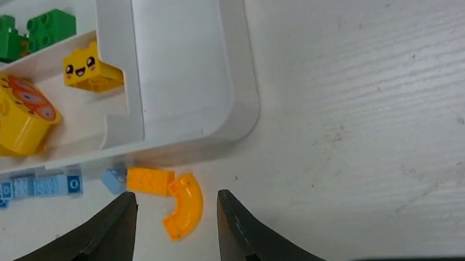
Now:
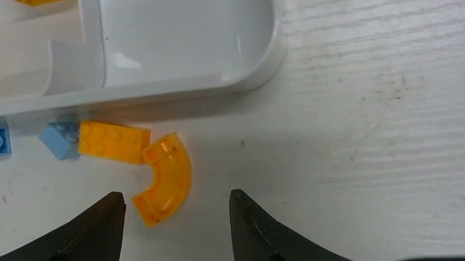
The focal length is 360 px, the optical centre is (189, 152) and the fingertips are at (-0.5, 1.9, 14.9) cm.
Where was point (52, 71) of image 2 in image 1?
[106, 134]
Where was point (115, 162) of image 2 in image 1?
[150, 195]
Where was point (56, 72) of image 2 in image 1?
[109, 134]
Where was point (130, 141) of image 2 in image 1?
[160, 179]
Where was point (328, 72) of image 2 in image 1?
[290, 124]
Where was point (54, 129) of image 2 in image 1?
[111, 173]
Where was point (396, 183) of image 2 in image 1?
[345, 202]
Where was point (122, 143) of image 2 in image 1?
[154, 181]
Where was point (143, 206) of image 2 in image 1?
[170, 226]
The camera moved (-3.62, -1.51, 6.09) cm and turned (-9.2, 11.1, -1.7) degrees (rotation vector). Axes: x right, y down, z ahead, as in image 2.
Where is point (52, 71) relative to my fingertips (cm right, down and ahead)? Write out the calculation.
In image 1: (106, 134)
Lens distortion: small
Corrected for the turn = (106, 134) rotated by (9.2, -11.1, 1.7) degrees = (27, 68)
Parallax in x = 27 - 52 = -25 px
Pixels from centre = 27 - 189 = -162 px
Depth = (focal length × move right - pixels from centre × move ahead) / parallax = (360 × (-3.62) - (-162) × 6.09) / (-25) = (-1303.2 - (-986.58)) / (-25) = -316.62 / (-25) = 12.7 cm
Right of the camera = (x - centre x) × depth / focal length = (52 - 189) × 12.7 / 360 = -4.8 cm
Down from the camera = (y - centre y) × depth / focal length = (71 - 152) × 12.7 / 360 = -2.9 cm
Offset = (right, down, depth) - fingertips = (-4.8, -2.9, 12.7) - (-0.5, 1.9, 14.9) = (-4.3, -4.8, -2.2) cm
Between the fingers? no
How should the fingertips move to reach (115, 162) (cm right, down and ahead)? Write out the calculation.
In image 1: (150, 195)
Lens distortion: small
Corrected for the turn = (150, 195) rotated by (9.2, -11.1, 1.7) degrees = (77, 135)
Parallax in x = 77 - 115 = -38 px
Pixels from centre = 77 - 189 = -112 px
Depth = (focal length × move right - pixels from centre × move ahead) / parallax = (360 × (-3.62) - (-112) × 6.09) / (-38) = (-1303.2 - (-682.08)) / (-38) = -621.12 / (-38) = 16.3 cm
Right of the camera = (x - centre x) × depth / focal length = (115 - 189) × 16.3 / 360 = -3.4 cm
Down from the camera = (y - centre y) × depth / focal length = (162 - 152) × 16.3 / 360 = 0.5 cm
Offset = (right, down, depth) - fingertips = (-3.4, 0.5, 16.3) - (-0.5, 1.9, 14.9) = (-2.9, -1.4, 1.4) cm
Between the fingers? no
